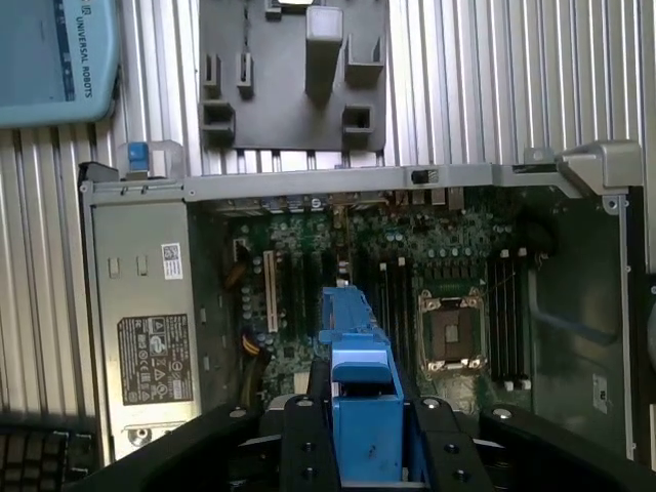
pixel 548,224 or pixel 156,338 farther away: pixel 548,224
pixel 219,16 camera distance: 17 in
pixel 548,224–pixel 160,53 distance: 18 in
